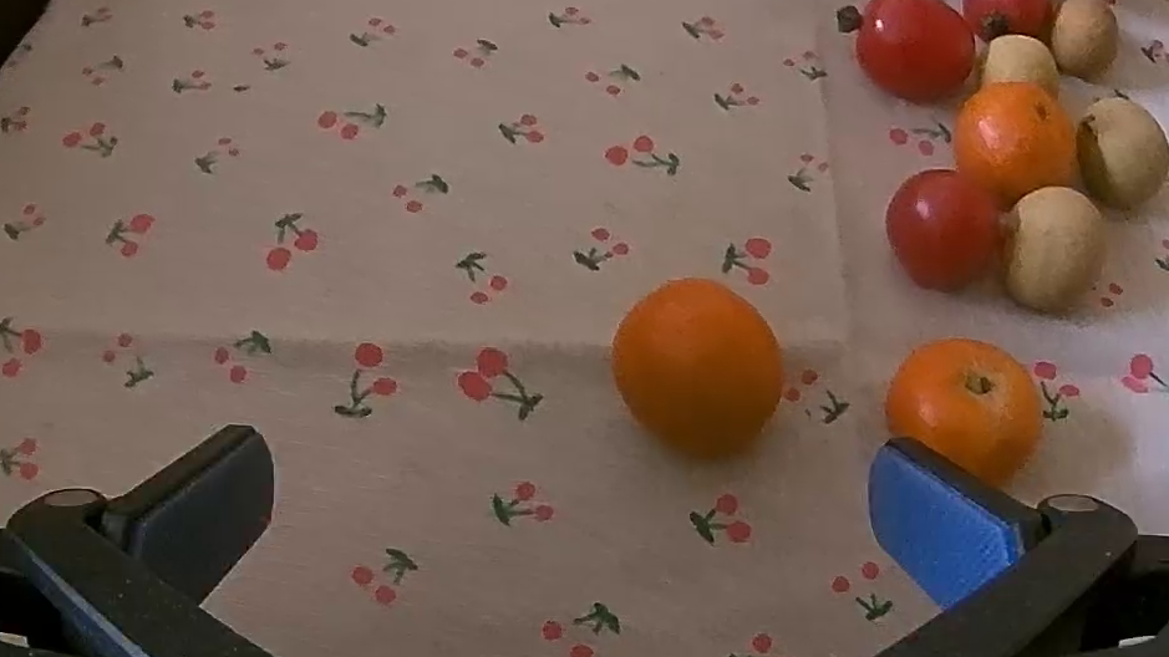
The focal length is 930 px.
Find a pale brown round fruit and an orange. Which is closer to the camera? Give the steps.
Pale brown round fruit: at (1053, 256), depth ~ 19.9 cm
Orange: at (694, 352), depth ~ 17.8 cm
Comparison: 17.8 < 19.9
Closer: orange
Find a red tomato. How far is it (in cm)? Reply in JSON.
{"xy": [943, 228], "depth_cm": 20.4}
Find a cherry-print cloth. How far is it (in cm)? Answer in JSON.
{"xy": [458, 42], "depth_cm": 27.2}
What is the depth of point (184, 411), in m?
0.197
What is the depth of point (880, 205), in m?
0.233
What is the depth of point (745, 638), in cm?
16.7
